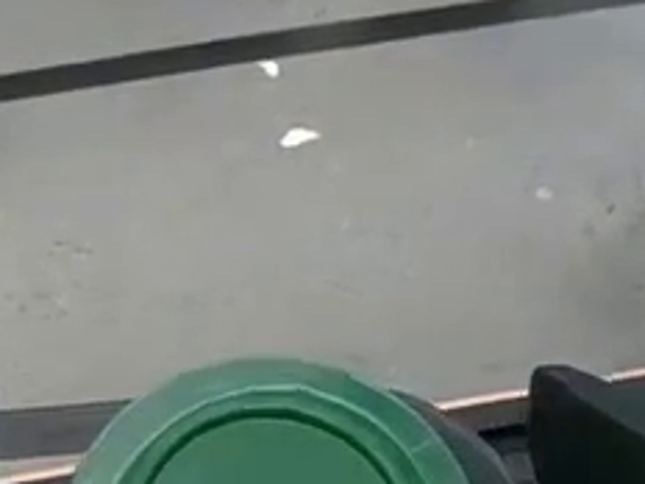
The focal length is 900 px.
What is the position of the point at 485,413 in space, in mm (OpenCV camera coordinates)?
(36, 39, 212)

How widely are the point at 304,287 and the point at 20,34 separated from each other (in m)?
0.75

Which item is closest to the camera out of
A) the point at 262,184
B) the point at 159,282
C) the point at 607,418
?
the point at 607,418

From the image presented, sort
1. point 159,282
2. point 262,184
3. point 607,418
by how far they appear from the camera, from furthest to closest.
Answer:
point 262,184 → point 159,282 → point 607,418

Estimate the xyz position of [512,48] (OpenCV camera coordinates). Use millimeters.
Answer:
(308, -322, 1580)

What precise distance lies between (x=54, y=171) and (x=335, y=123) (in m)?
0.45

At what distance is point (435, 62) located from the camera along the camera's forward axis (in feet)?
5.09

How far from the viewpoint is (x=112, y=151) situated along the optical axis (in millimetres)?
1404

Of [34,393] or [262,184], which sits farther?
[262,184]

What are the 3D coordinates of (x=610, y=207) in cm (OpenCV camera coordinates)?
(40.1, -4.9, 136.7)

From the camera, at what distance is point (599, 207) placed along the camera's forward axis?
136.6 cm

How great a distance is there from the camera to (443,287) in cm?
126.7

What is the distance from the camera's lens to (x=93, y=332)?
119.8 cm

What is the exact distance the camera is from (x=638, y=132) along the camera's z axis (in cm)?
146.6

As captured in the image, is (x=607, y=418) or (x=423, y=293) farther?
(x=423, y=293)

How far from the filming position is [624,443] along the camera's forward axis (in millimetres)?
93

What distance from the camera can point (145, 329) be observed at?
47.45 inches

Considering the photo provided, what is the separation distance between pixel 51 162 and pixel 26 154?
0.05 metres

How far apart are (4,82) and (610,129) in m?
0.99

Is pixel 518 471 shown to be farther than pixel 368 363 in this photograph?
No

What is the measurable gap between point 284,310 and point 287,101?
408 millimetres

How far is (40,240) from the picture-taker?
50.80 inches

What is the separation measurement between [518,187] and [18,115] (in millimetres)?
801
